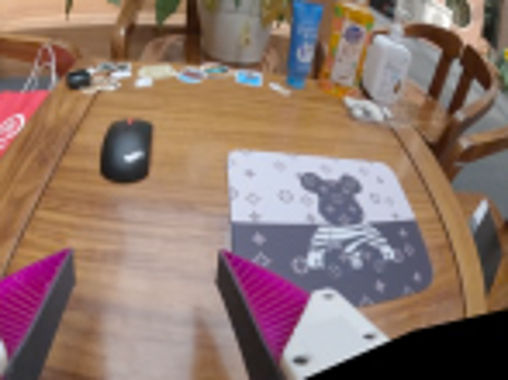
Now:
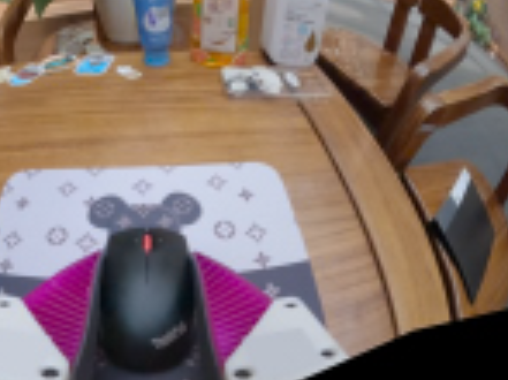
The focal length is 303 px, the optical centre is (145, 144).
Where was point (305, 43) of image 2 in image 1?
[394, 86]
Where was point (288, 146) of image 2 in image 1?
[393, 156]
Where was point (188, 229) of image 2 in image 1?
[358, 196]
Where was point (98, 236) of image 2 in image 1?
[312, 197]
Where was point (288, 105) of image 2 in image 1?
[387, 130]
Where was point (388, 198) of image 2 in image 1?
[445, 194]
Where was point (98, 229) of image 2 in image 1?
[311, 193]
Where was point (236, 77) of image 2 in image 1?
[355, 105]
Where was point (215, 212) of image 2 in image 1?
[368, 188]
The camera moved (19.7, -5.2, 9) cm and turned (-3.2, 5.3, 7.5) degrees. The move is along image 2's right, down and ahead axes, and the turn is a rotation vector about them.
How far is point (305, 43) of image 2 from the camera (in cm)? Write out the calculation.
Same point in image 1: (394, 86)
Lens distortion: too large to triangulate
Depth ≈ 37.8 cm
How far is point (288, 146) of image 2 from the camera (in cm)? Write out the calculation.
Same point in image 1: (393, 156)
Lens distortion: too large to triangulate
Depth ≈ 28.7 cm
